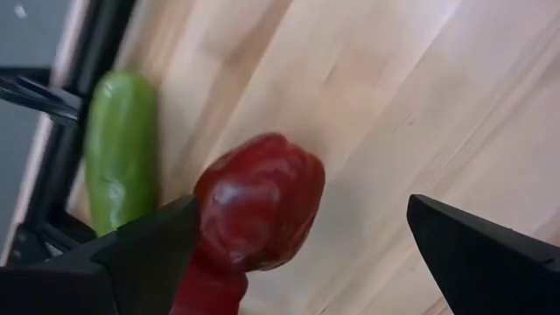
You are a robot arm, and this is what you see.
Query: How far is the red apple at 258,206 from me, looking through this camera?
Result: approx. 13.9 cm
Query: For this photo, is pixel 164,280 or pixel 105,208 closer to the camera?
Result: pixel 164,280
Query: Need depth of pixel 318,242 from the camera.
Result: approx. 21.9 cm
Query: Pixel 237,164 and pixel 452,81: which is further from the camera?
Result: pixel 452,81
